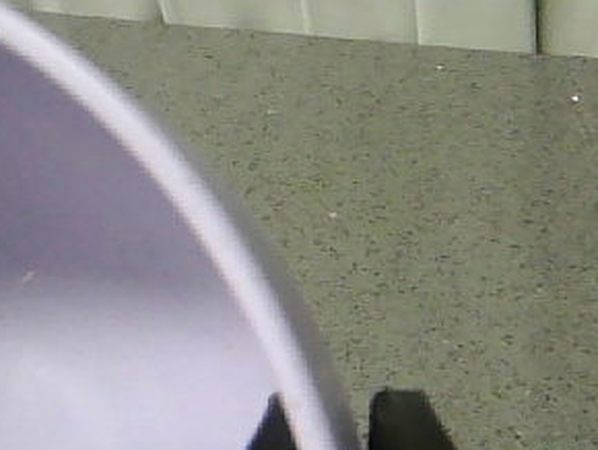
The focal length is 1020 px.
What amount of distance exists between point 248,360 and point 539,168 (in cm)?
52.0

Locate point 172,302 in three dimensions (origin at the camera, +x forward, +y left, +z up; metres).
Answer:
(0.136, 0.017, -0.010)

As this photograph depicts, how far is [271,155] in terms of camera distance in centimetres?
69.5

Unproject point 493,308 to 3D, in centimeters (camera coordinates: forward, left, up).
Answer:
(55.5, -10.6, -4.6)

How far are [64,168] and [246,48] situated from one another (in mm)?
655

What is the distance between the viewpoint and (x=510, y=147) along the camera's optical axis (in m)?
0.64

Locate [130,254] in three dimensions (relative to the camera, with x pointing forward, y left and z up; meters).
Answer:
(0.136, 0.022, -0.004)

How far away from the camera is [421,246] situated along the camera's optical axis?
1.962ft

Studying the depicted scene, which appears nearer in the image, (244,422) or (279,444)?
(279,444)

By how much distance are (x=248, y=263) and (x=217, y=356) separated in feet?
0.13

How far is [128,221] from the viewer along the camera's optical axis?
13.2 cm

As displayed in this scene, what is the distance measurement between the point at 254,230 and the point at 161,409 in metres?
0.05

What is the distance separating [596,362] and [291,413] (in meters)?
0.45

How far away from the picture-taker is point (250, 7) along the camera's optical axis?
0.78 metres

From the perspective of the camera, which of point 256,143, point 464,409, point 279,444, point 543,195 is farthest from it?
point 256,143

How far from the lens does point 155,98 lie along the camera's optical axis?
2.636 feet

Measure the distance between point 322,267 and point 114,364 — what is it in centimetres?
46.0

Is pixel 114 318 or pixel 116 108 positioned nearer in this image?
pixel 116 108

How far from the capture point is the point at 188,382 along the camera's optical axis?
0.14 metres

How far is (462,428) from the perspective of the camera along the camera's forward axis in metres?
0.51

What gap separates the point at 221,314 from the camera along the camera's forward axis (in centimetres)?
13.3

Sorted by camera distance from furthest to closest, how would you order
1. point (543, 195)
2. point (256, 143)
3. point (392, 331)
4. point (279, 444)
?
point (256, 143) → point (543, 195) → point (392, 331) → point (279, 444)

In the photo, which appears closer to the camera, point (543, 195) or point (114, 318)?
point (114, 318)
